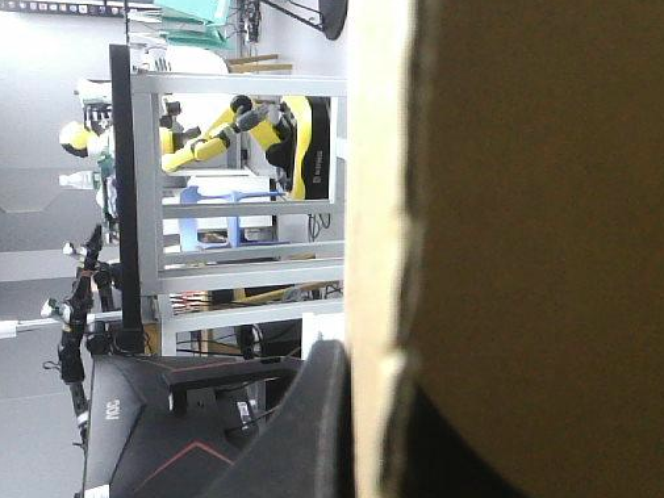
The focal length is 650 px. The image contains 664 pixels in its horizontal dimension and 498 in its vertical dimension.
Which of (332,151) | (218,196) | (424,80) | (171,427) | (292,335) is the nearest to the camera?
(424,80)

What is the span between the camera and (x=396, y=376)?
0.083m

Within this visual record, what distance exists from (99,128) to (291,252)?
1.104 m

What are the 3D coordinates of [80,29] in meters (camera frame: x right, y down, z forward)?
(-2.041, -1.793, 5.308)

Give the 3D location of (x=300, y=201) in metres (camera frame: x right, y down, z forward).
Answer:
(-0.159, -0.239, 3.261)

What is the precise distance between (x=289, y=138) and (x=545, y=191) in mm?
3502

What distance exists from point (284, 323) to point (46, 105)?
156.30 inches

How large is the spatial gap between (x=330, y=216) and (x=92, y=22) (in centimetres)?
308.0

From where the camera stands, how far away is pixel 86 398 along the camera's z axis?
77.43 inches

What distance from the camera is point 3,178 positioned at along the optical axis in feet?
17.541

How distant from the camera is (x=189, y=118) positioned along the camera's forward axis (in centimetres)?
349.6

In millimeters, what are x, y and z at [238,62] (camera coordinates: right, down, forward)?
(-671, -1347, 4645)

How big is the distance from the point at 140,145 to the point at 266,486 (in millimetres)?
1777

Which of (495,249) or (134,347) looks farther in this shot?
(134,347)

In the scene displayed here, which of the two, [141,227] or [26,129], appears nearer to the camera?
[141,227]

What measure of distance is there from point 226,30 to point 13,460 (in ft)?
8.836

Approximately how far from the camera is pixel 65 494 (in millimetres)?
3601

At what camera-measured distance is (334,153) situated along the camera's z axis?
3102 millimetres

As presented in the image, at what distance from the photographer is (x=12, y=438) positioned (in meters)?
3.965

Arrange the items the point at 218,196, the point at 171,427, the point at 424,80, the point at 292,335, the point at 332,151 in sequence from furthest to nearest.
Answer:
the point at 218,196
the point at 332,151
the point at 292,335
the point at 171,427
the point at 424,80

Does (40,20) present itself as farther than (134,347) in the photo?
Yes

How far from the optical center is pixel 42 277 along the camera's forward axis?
5.478 metres

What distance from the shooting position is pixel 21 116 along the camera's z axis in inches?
208.59
